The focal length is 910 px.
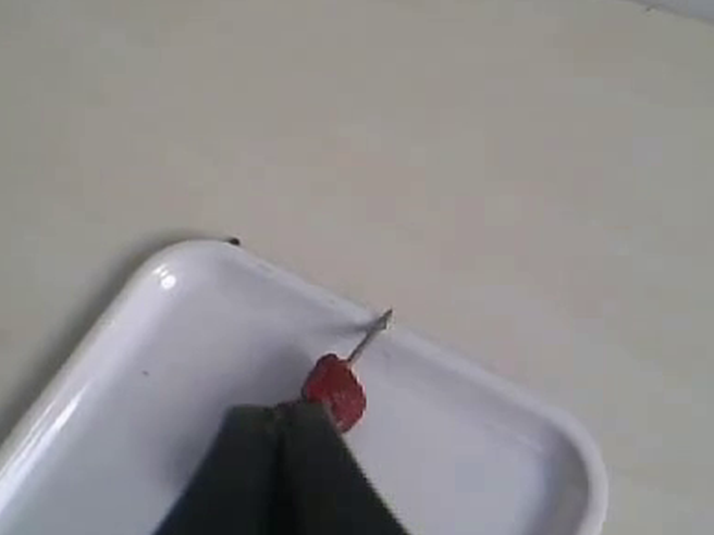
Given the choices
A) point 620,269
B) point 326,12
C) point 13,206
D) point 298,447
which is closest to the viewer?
point 298,447

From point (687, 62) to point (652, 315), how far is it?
129 mm

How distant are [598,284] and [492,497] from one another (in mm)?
95

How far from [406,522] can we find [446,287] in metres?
0.09

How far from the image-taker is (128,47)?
0.44 meters

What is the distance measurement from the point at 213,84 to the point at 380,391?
0.576ft

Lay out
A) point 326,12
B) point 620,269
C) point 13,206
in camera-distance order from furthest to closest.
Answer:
point 326,12
point 13,206
point 620,269

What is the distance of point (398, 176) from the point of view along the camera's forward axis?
0.39 m

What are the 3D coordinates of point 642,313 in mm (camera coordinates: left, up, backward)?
(-106, -17, -357)

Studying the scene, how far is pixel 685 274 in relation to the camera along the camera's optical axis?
1.192 ft

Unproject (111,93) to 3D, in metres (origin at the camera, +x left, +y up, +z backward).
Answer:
(0.118, 0.084, -0.430)

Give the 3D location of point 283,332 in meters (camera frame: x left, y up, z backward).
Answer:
(0.029, -0.026, -0.359)

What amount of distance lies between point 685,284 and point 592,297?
3.4 cm

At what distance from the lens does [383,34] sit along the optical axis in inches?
17.19

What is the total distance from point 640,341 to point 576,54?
5.63 inches

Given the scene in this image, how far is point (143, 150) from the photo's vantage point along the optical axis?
1.349 feet

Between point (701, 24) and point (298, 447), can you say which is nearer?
point (298, 447)

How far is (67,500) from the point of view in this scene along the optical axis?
333mm

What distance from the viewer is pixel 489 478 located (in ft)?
1.07

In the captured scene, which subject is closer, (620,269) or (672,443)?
(672,443)

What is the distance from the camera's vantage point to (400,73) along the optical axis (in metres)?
0.42

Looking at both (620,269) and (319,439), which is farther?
(620,269)

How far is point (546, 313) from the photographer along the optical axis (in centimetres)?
35.9
